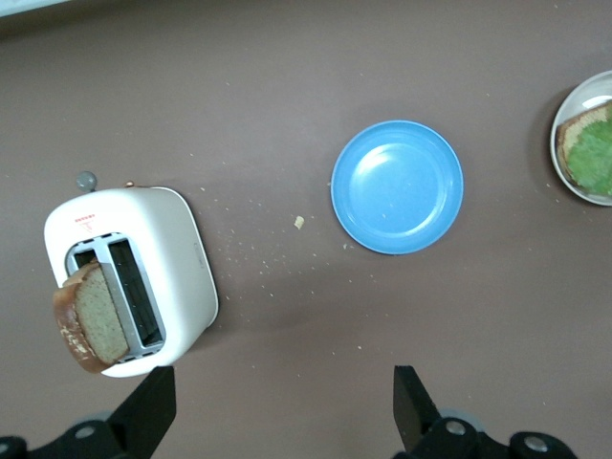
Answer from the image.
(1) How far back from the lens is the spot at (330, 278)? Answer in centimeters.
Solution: around 59.0 cm
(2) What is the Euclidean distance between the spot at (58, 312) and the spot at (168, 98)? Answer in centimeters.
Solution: around 35.0 cm
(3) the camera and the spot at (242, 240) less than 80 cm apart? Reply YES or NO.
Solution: YES
